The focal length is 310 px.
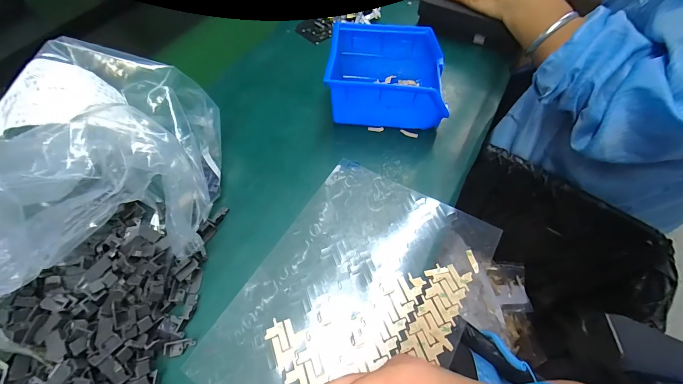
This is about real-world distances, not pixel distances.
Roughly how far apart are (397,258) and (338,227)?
0.217 ft

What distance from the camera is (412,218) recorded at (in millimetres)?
311

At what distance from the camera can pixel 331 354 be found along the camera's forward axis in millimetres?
254

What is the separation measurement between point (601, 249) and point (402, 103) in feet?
1.427

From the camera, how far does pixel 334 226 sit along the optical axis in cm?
31.3

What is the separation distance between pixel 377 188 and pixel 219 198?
0.170m

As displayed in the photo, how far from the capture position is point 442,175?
13.39 inches

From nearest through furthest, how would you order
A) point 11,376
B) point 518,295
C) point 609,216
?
point 11,376 → point 609,216 → point 518,295

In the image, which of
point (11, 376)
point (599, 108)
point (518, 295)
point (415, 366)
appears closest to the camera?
point (415, 366)

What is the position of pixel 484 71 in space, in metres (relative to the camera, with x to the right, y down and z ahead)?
(0.200, -0.169, 0.430)

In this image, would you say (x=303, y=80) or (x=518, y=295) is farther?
(x=518, y=295)

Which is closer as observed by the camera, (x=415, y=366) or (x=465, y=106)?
(x=415, y=366)

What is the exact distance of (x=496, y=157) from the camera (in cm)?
55.0

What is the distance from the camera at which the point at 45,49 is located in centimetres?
23.8

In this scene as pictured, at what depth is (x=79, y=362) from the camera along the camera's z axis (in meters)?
0.226

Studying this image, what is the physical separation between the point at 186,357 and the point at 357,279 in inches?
6.18

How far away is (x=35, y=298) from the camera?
10.12 inches

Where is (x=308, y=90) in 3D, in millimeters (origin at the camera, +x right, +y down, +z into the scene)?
(-43, -136, 409)

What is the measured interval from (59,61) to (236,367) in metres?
0.277

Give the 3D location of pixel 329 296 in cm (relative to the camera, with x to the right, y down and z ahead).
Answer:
(-1.1, 9.5, 27.9)

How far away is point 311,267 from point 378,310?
0.073 meters

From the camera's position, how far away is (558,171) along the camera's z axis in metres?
0.532
